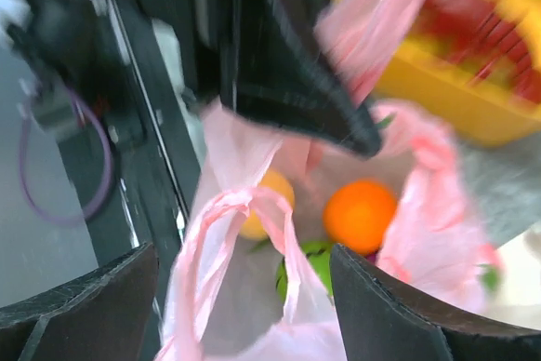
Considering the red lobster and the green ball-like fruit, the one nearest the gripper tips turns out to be the green ball-like fruit.
